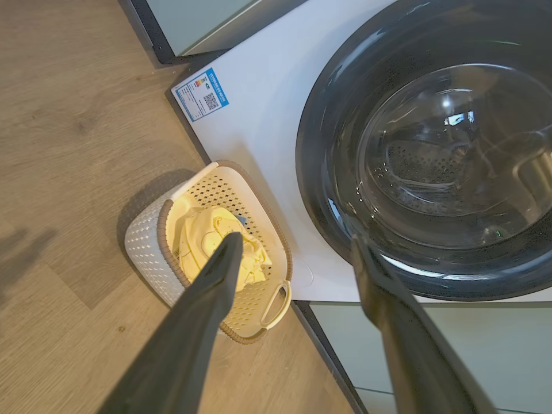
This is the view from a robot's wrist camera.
Q: How far is the spot at pixel (84, 103) from where the picture was taken in cm?
A: Close to 49.1 centimeters.
Q: is the spot at pixel (462, 189) further away than 34 centimeters from cam
A: Yes
Q: I need to know which of the spot at pixel (365, 353) and the spot at pixel (144, 121) is farther from the camera.
A: My answer is the spot at pixel (365, 353).
Q: Let me know the depth of the spot at pixel (397, 223). (Unit: cm)
A: Looks like 50.7 centimeters.
Q: What's the distance between the spot at pixel (520, 273) and the spot at pixel (365, 353) in cm?
A: About 48.4 centimeters.
